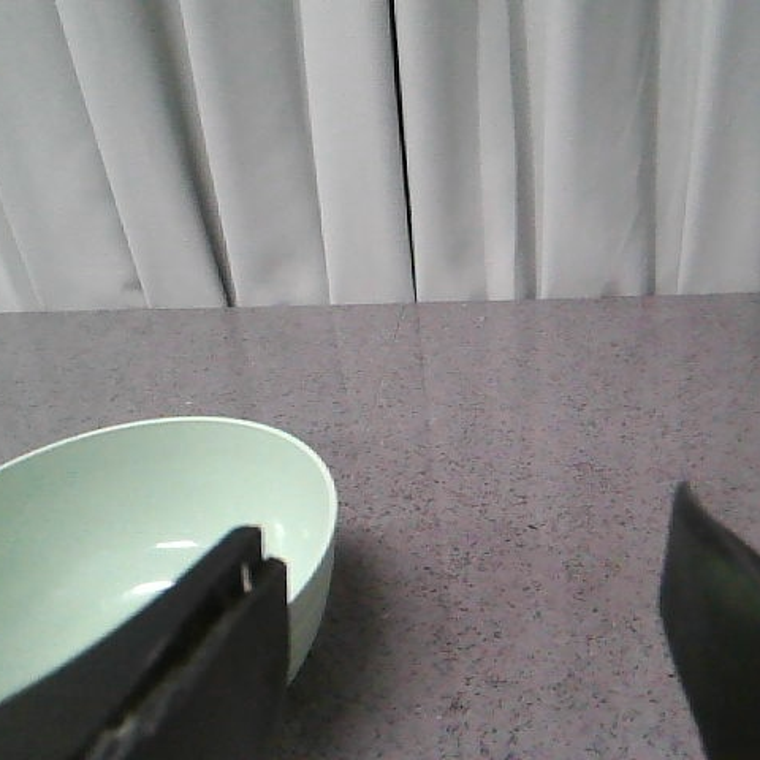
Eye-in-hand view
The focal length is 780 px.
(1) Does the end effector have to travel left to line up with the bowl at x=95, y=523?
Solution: Yep
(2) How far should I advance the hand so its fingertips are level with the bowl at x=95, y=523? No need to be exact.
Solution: I'd say 0.27 m.
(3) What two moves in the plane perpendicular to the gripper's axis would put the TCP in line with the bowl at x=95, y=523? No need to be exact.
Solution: Move 0.20 m to the left and 0.16 m down.
